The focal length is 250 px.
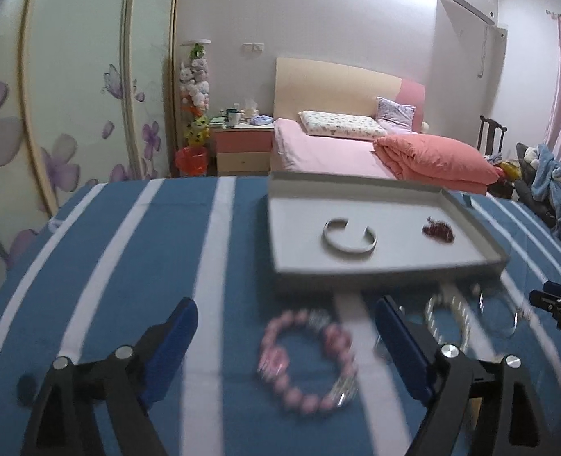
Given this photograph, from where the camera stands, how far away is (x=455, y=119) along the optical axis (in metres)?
2.165

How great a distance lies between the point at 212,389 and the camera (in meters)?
0.150

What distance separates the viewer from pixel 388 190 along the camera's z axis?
396 millimetres

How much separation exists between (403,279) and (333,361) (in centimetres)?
10.9

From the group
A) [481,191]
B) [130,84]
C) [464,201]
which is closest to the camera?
[464,201]

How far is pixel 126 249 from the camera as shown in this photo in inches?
10.33

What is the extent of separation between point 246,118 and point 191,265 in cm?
191.7

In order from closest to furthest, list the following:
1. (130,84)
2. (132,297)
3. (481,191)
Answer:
1. (132,297)
2. (130,84)
3. (481,191)

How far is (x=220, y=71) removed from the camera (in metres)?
1.800

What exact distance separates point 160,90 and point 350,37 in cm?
166.2

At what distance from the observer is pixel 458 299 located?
22.7 cm

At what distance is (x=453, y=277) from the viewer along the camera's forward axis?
0.237m

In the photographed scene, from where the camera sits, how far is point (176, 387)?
0.481ft

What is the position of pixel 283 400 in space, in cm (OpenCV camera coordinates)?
(0.2, 12.1, 14.7)

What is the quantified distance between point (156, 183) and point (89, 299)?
0.255 m

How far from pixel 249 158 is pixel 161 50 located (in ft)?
3.863

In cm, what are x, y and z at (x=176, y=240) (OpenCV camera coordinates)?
(-12.5, 1.4, 28.4)

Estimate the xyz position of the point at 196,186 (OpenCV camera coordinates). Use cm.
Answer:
(-13.8, -6.8, 39.6)

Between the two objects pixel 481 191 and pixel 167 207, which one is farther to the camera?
pixel 481 191

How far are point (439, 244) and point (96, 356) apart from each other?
422mm

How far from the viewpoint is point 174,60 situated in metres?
1.616

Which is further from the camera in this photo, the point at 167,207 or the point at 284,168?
the point at 284,168
